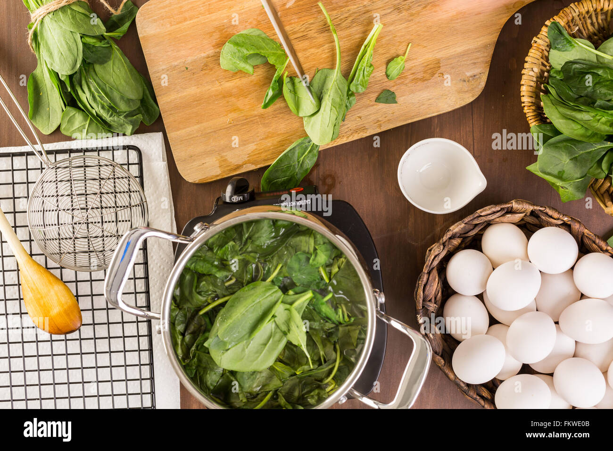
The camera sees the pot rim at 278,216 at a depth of 50.0cm.
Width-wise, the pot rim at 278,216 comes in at 19.2cm.
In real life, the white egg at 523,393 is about 5.8cm long.
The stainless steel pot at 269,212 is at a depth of 50.1cm.
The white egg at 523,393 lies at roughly 56.1cm from the camera.
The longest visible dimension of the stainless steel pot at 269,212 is 30.1cm.
